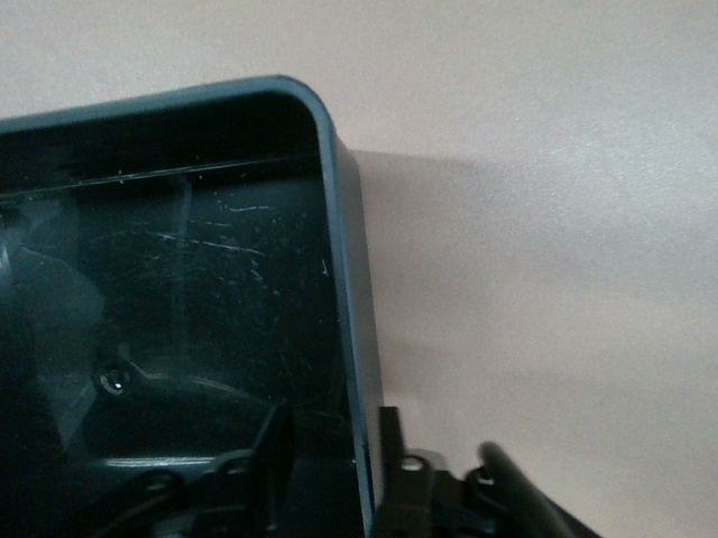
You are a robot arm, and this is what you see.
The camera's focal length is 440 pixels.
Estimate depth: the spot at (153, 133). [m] The camera is separated from the spot at (153, 133) by 0.131 m.
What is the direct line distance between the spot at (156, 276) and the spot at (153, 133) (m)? The vector from the spot at (156, 276) to the spot at (153, 133) has a length of 0.111 m.
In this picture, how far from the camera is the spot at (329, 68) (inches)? The depth of the spot at (329, 68) is 7.7 in.
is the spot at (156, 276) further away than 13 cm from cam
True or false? True
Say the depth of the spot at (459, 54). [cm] The spot at (459, 54) lies at roughly 18.7 cm from the camera.
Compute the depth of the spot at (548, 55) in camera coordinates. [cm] The spot at (548, 55) has a depth from the camera of 18.2 cm.
